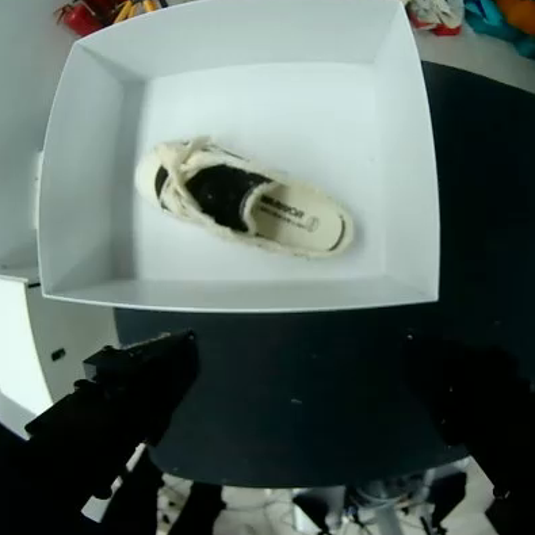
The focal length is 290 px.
Question: Identify whichever of the white box near (301, 80) and the shoe near (214, 188) lies farther from the camera.
a) the shoe
b) the white box
Answer: b) the white box

Question: gripper aperture needed for the shoe near (214, 188)?
a) 8.0 cm
b) 17.4 cm
Answer: a) 8.0 cm

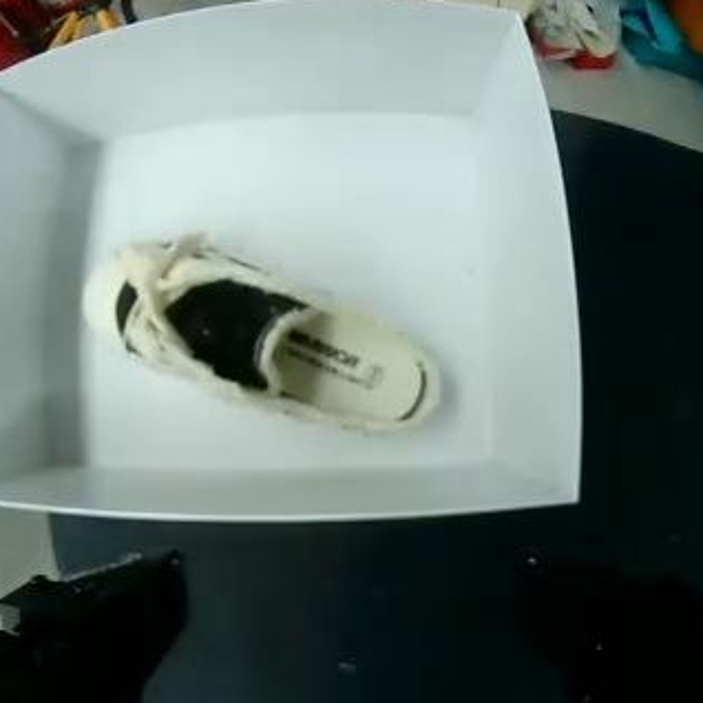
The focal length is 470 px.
Question: Identify whichever of the shoe near (202, 317) and the white box near (354, 142) lies farther from the camera.
a) the white box
b) the shoe
Answer: a) the white box

